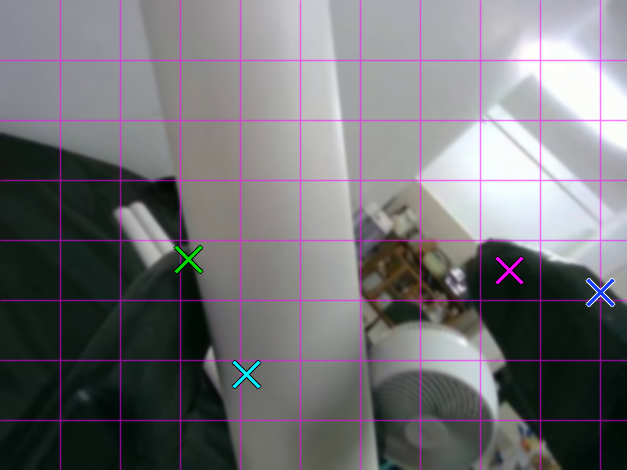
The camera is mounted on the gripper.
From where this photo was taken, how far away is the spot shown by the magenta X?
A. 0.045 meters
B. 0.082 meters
B.
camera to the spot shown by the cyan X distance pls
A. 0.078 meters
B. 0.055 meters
A.
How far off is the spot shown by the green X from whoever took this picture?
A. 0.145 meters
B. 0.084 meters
B.
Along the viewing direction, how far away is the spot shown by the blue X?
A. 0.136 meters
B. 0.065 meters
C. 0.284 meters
B.
